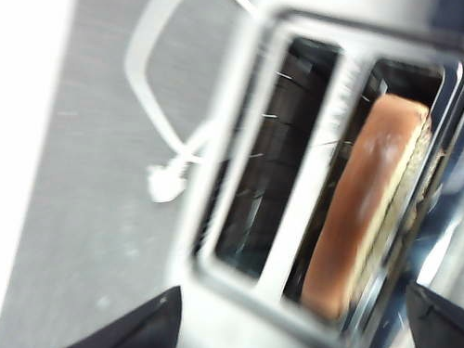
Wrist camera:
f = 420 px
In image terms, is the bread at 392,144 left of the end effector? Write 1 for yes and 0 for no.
0
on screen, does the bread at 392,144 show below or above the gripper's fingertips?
above
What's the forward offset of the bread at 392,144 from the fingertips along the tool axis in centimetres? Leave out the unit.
6.5
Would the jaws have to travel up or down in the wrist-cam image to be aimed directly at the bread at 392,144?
up
